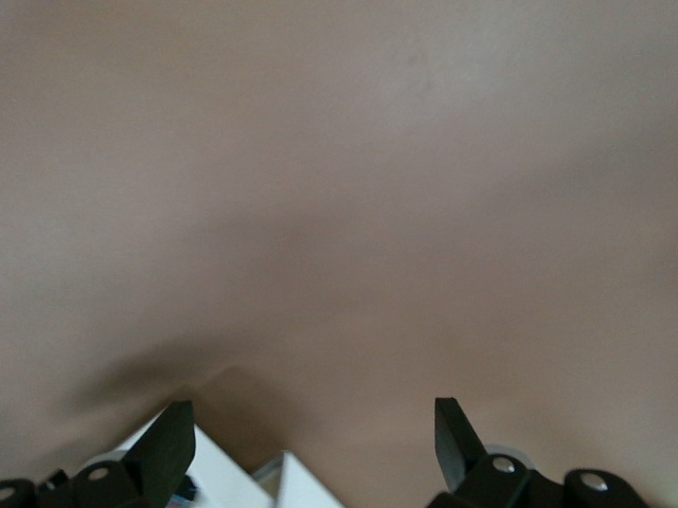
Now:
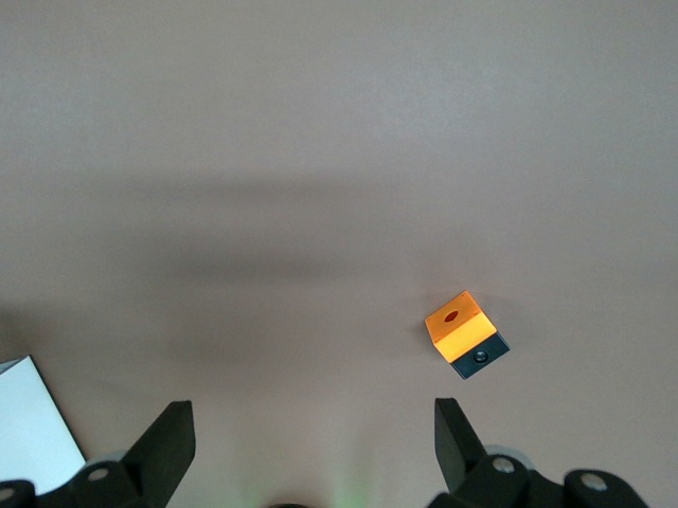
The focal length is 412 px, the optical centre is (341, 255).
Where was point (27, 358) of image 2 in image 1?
[287, 454]
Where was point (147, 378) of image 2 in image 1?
[423, 426]
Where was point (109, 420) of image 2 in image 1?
[391, 490]
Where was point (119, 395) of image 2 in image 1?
[395, 457]
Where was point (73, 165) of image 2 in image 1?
[282, 219]
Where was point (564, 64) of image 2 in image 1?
out of view
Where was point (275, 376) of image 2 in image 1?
[565, 366]
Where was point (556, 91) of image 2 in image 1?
out of view
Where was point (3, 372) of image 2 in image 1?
[283, 477]
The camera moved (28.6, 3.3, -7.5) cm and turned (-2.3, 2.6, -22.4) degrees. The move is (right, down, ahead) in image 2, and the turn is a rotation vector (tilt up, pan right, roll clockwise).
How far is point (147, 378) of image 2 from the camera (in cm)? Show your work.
Same point in image 1: (423, 426)
Lens distortion: small
Corrected for the turn = (423, 426) rotated by (2.3, -2.6, 22.4) degrees = (337, 421)
Shift in x = 337 - 147 = 190 px
Pixels from centre = 337 - 341 = -4 px
Depth = (focal length · move right - pixels from centre · move ahead) / shift = (412 · 28.6 - (-4) · (-7.5)) / 190 = (11783.2 - 30) / 190 = 11753.2 / 190 = 61.9 cm
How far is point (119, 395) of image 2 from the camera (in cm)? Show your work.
Same point in image 1: (395, 457)
Lens distortion: small
Corrected for the turn = (395, 457) rotated by (2.3, -2.6, 22.4) degrees = (300, 439)
Shift in x = 300 - 119 = 181 px
Pixels from centre = 300 - 341 = -41 px
Depth = (focal length · move right - pixels from centre · move ahead) / shift = (412 · 28.6 - (-41) · (-7.5)) / 181 = (11783.2 - 307.5) / 181 = 11475.7 / 181 = 63.4 cm
